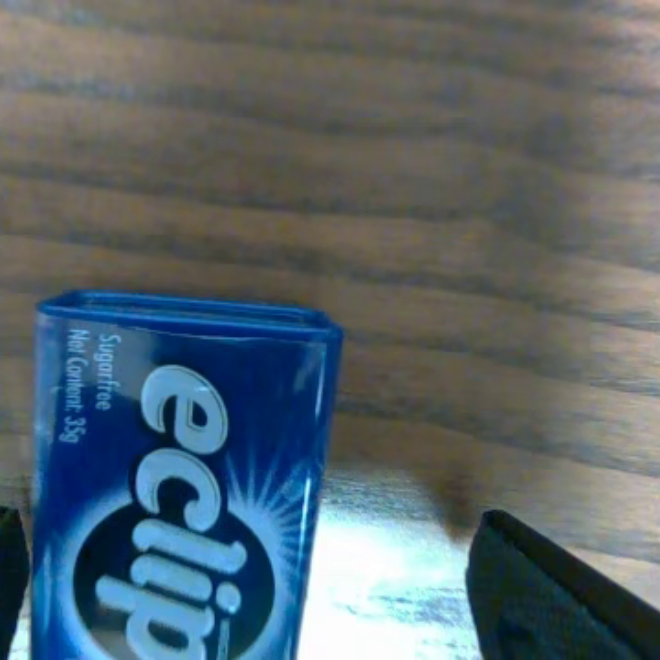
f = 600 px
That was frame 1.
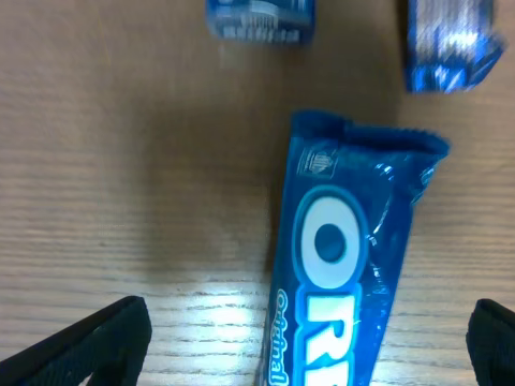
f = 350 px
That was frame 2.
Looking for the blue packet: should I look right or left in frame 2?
Right
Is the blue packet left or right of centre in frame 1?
Left
